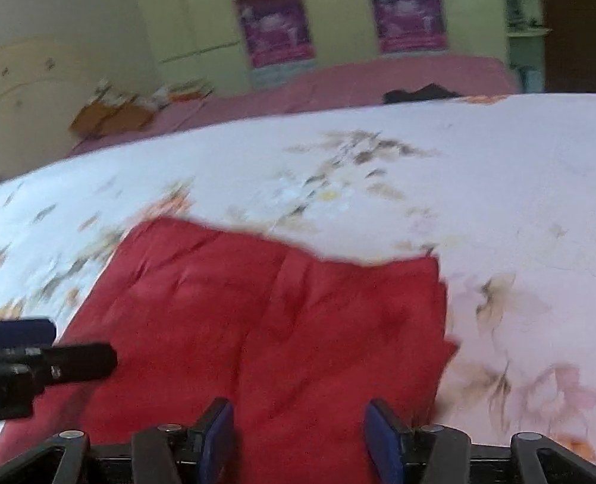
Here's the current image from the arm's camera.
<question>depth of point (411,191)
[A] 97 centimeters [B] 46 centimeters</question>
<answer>[B] 46 centimeters</answer>
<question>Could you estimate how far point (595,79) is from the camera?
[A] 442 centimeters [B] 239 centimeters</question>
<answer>[B] 239 centimeters</answer>
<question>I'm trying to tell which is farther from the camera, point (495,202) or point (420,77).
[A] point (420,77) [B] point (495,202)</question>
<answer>[A] point (420,77)</answer>
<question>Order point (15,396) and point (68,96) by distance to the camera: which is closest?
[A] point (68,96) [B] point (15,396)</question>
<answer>[B] point (15,396)</answer>
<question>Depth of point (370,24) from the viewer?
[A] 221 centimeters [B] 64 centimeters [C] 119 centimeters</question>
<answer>[A] 221 centimeters</answer>
